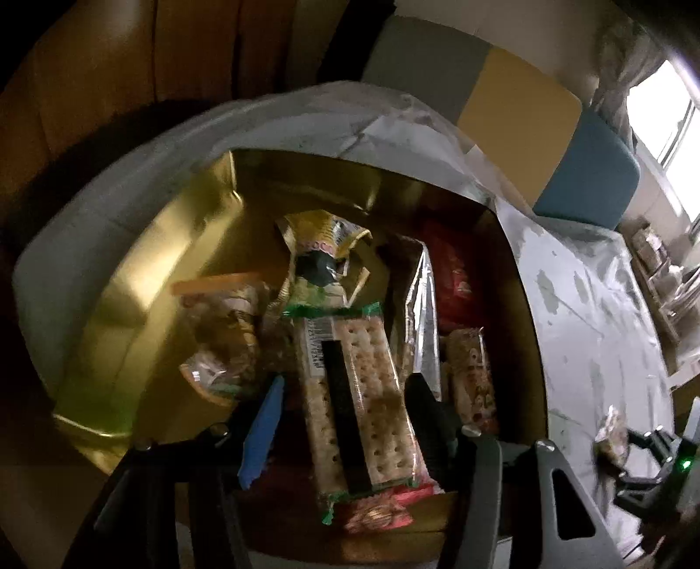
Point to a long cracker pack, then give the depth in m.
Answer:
(354, 394), 0.122 m

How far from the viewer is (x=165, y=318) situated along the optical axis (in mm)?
167

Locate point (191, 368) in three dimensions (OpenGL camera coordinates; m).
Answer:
(-0.076, -0.032, -0.118)

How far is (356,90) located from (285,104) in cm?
32.3

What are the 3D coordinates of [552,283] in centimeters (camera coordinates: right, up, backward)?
(28.6, 3.0, -28.7)

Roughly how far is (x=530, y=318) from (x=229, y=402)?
7.90 inches

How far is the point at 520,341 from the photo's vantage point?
16.5 centimetres

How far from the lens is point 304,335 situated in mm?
137

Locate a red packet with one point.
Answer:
[455,280]

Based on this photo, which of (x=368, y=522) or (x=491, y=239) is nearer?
(x=368, y=522)

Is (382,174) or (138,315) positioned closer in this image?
(138,315)

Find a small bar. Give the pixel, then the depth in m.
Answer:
[472,377], 0.155 m

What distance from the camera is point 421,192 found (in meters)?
0.236

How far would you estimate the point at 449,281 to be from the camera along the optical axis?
20.5cm

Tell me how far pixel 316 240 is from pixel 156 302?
0.132 metres

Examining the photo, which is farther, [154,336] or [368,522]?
[154,336]

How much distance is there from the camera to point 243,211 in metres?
0.238

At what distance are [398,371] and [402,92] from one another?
0.939m

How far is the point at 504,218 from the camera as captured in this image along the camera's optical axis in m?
0.333

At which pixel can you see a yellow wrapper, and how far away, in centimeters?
(323, 241), 17.6 centimeters

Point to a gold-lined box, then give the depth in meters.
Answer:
[144, 280], 0.155 meters

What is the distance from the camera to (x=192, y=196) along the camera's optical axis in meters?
0.187
